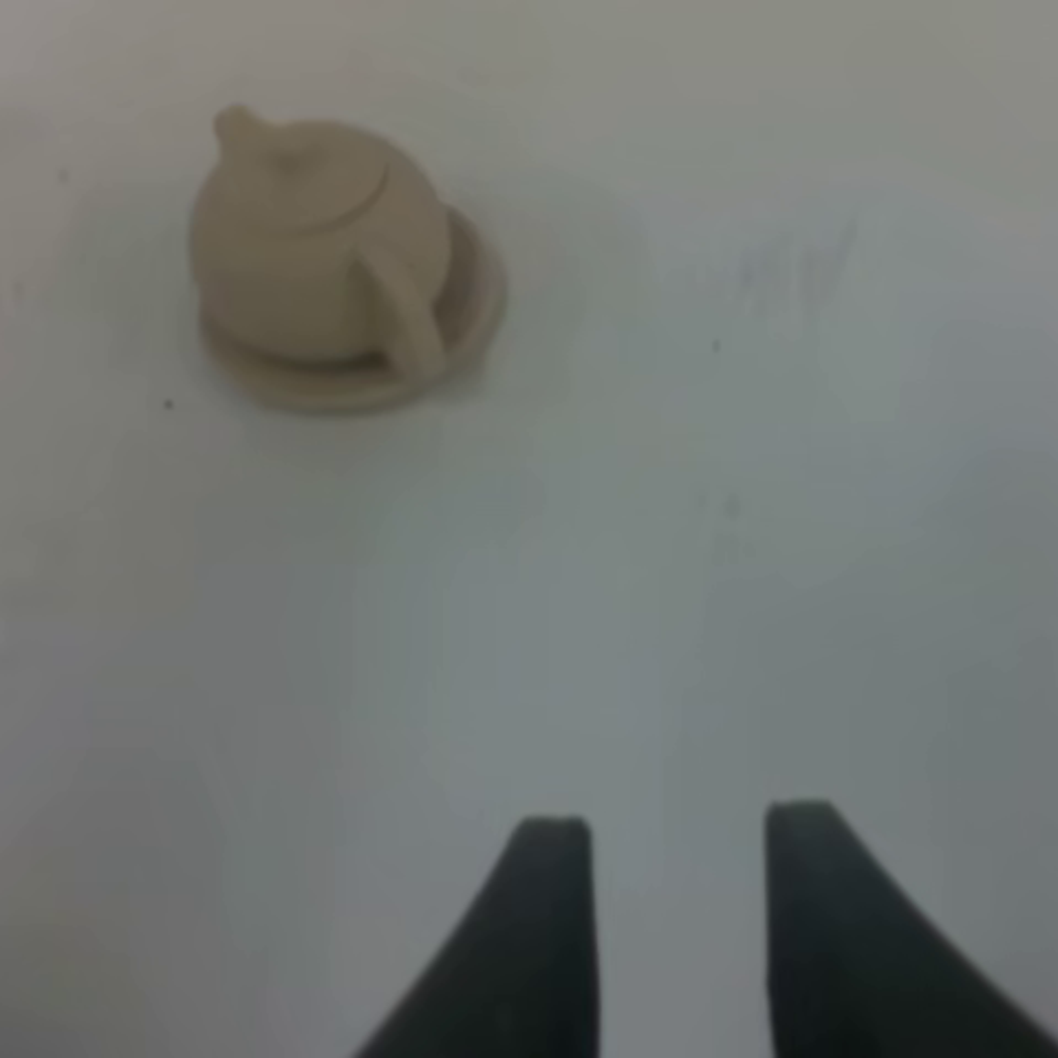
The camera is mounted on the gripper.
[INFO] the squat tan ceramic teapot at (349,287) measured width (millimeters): 106
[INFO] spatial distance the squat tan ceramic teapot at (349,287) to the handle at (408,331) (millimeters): 25
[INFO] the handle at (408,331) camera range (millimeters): 442
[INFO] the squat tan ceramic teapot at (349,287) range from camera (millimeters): 428
